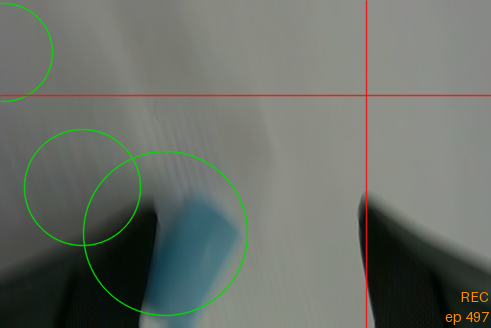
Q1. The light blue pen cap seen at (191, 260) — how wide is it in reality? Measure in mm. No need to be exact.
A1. 23 millimetres

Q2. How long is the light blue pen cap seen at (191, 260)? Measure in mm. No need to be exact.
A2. 40 millimetres

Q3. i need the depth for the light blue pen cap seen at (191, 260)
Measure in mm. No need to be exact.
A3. 143 millimetres

